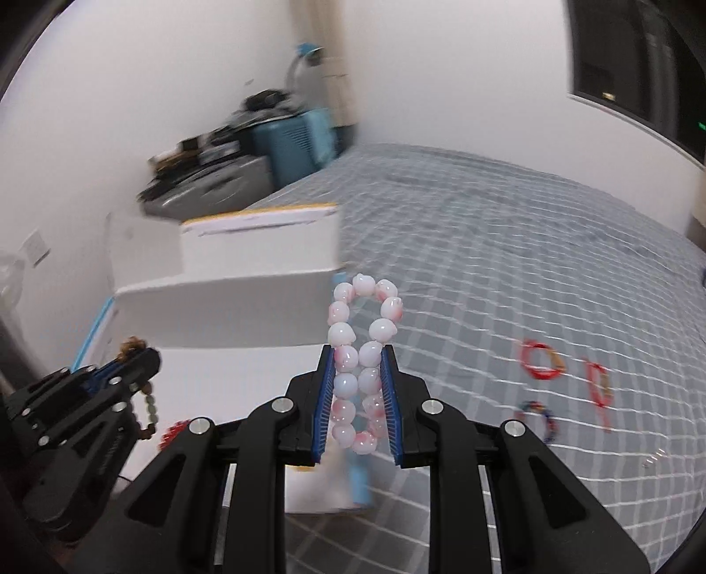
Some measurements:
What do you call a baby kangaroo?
A joey
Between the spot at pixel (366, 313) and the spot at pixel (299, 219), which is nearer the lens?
Should be the spot at pixel (366, 313).
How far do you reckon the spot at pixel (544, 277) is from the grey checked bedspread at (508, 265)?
I get 8.7 cm.
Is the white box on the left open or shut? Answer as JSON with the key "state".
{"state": "open"}
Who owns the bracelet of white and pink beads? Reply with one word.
Unknown
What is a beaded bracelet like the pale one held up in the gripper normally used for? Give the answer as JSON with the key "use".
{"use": "worn around the wrist as jewellery"}
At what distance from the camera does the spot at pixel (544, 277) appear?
Looks like 48.1 cm.
